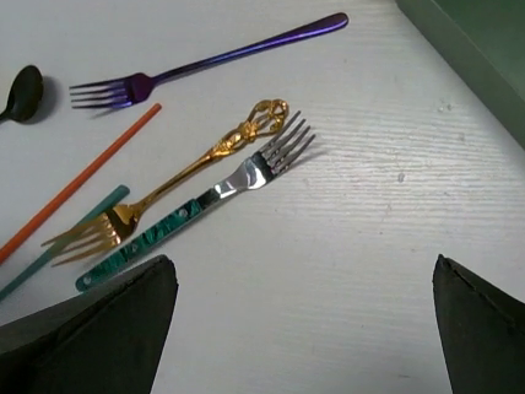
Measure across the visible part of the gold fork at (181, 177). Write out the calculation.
Physical size ≈ 20.5 cm
Opposite edges: (64, 254), (287, 109)
Size in the image = √((287 - 64)² + (254 - 109)²) = 266 px
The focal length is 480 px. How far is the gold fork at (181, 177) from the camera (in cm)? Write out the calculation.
Depth = focal length × physical size / size in the image = 480 × 20.5 / 266 = 37.0 cm
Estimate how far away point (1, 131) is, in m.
0.393
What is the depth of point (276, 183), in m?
0.339
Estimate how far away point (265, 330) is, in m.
0.330
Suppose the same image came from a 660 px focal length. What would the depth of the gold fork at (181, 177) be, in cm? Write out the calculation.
Depth = focal length × physical size / size in the image = 660 × 20.5 / 266 = 50.9 cm
